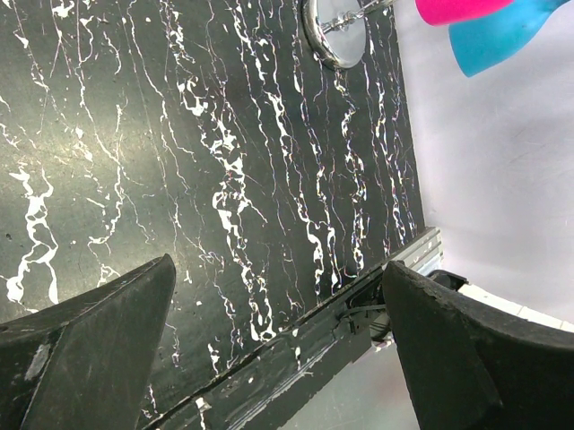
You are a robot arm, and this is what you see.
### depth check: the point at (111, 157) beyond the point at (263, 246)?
no

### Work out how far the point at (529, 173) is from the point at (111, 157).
Looks like 73.4 cm.

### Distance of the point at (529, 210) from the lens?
Maybe 69.8 cm.

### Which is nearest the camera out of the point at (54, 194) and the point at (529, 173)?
The point at (54, 194) is closest.

